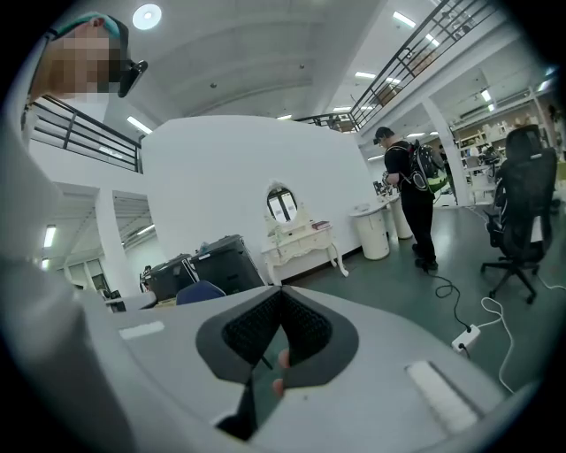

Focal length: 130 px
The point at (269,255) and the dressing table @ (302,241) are 0.45 m apart.
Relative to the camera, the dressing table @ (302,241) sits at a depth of 1.67 m.
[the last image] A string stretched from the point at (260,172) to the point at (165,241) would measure 2.03 m.
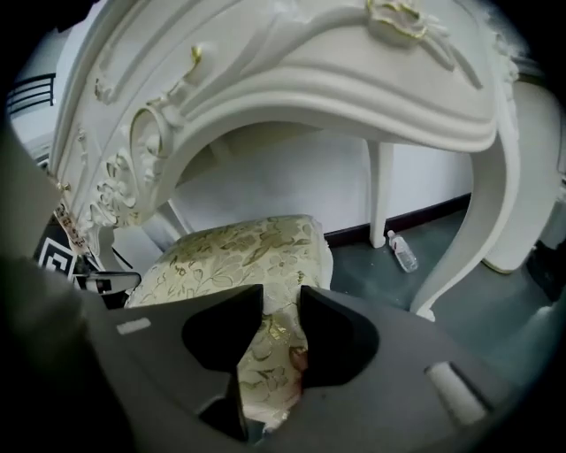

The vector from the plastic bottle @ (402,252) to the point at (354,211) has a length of 0.28 m.
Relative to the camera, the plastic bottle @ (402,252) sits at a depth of 0.46 m.
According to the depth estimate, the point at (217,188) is 0.52 m from the camera.
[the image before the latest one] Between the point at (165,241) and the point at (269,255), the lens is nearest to the point at (269,255).
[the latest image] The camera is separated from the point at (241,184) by 0.51 m.
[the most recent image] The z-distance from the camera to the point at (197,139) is 0.07 m.
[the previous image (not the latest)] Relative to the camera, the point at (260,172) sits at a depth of 1.98 m.
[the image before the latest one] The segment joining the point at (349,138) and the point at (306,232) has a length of 1.96 m.
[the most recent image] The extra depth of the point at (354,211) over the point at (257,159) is 0.09 m.
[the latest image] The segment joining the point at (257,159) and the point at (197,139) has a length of 0.42 m.
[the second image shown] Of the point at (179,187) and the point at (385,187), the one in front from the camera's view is the point at (385,187).
